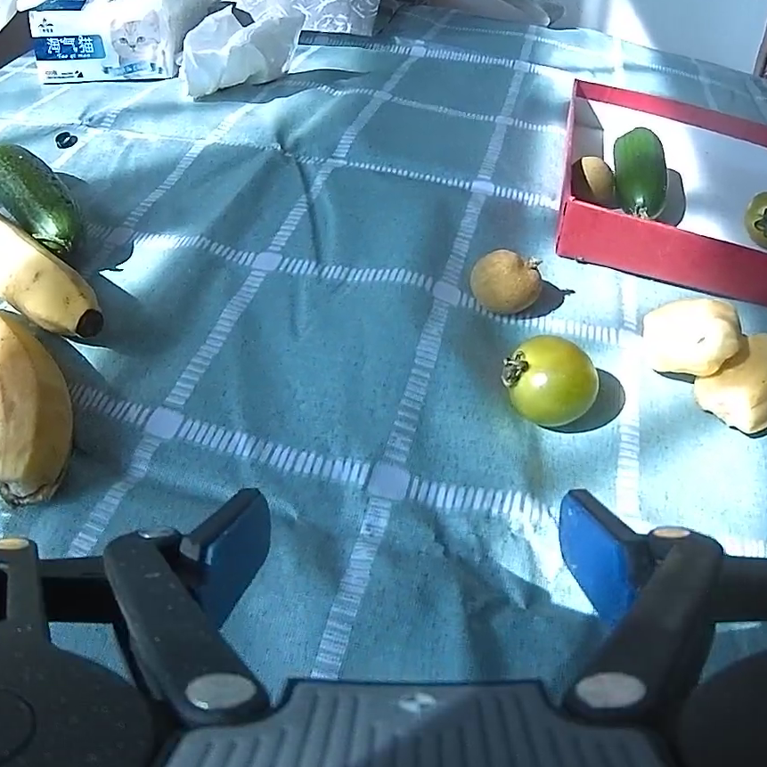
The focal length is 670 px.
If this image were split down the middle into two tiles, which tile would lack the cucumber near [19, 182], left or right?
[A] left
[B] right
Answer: [B] right
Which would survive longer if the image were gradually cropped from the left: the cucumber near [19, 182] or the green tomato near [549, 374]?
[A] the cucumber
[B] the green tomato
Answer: [B] the green tomato
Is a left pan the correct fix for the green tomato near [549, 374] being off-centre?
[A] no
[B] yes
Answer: [A] no
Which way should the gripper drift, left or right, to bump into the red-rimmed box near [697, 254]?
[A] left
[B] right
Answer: [B] right
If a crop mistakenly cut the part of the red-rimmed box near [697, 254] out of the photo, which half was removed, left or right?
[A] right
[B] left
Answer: [A] right
